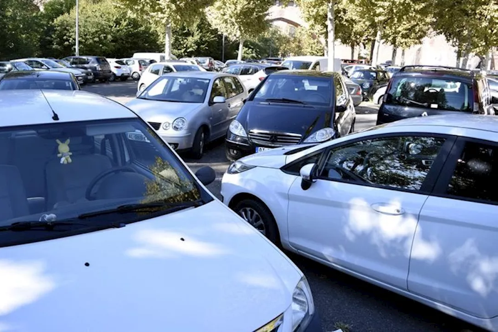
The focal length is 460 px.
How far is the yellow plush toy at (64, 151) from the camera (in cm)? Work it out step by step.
Edge pixels: (63, 141), (66, 164)
Physical span ≈ 15.1 cm
Span in pixels = √((66 - 63)² + (164 - 141)²) = 23 px
Depth = focal length × physical span / span in pixels = 460 × 15.1 / 23 = 302.0 cm
